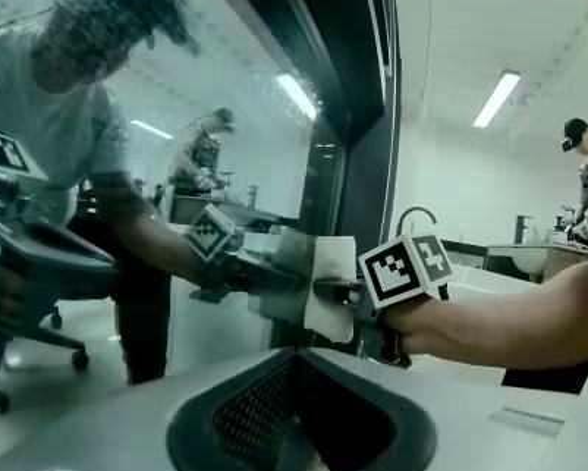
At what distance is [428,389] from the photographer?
61 mm

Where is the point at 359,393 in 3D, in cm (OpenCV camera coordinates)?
(2.2, 5.4, 6.4)

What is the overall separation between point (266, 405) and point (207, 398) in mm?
30

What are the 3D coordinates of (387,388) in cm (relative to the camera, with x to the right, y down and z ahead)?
(3.3, 5.3, 6.5)

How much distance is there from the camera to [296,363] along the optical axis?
95 millimetres

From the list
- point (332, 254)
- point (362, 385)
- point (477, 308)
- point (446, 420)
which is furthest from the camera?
point (332, 254)

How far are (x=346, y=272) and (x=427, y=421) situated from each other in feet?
0.97

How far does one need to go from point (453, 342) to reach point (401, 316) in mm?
71

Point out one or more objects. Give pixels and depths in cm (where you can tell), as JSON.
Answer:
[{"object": "cloth", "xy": [337, 263], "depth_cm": 34.0}, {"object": "glass", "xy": [46, 49]}]

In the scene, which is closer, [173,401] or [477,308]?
[173,401]

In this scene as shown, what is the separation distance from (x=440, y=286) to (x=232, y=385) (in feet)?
0.80

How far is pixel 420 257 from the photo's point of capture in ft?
0.69

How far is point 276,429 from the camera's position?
0.266 ft

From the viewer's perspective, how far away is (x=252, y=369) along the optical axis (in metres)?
0.08

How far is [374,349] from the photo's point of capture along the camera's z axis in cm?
25.3

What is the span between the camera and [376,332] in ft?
0.81

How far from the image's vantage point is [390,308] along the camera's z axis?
0.23m

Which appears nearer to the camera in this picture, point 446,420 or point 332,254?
point 446,420
